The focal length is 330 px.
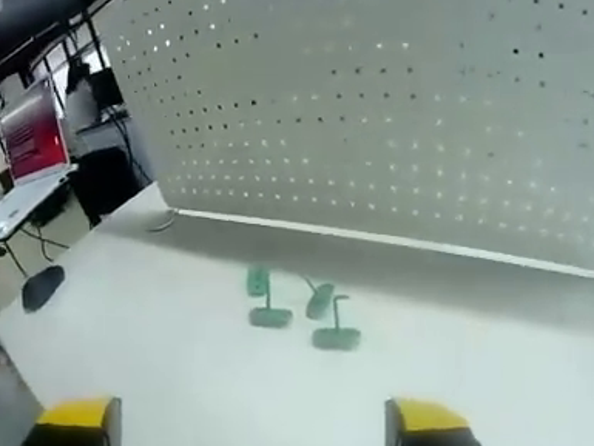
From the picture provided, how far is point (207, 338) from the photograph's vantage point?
31.4 centimetres

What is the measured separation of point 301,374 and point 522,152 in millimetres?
296

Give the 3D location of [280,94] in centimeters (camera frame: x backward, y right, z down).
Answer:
(-34.3, -1.5, -14.2)

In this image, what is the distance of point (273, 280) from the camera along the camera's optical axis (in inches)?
14.72

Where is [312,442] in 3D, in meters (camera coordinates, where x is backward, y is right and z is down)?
(-0.210, 0.018, 0.166)

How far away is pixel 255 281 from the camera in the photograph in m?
0.37

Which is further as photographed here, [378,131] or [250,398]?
[378,131]

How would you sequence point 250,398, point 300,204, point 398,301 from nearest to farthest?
point 250,398
point 398,301
point 300,204

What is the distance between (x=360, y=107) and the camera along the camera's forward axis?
0.32 m

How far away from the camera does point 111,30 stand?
0.37m

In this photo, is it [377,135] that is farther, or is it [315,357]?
[377,135]

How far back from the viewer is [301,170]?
15.45 inches

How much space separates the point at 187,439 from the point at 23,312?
0.41 metres

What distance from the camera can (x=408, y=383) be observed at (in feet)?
0.79

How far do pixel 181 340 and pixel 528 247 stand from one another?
1.318 feet

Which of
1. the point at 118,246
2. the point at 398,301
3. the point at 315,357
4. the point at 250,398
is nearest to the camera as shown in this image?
the point at 250,398

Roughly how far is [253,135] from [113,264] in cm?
30.6

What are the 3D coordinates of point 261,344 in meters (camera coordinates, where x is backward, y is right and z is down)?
(-0.299, -0.032, 0.118)

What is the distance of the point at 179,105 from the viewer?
0.41 m

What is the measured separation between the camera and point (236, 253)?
0.43m

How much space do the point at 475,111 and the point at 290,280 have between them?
0.881 feet

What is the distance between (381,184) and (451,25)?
19.0cm

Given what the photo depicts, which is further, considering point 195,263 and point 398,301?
point 195,263
